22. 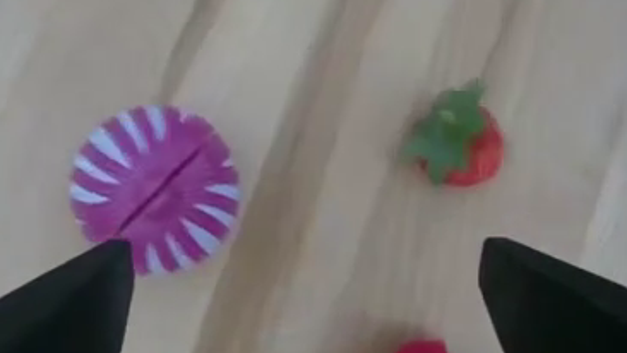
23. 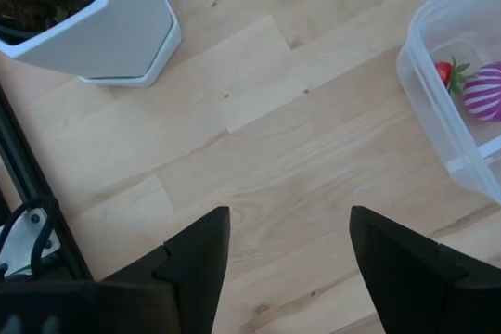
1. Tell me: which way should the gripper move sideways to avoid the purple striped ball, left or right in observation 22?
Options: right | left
right
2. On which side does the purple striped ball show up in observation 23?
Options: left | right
right
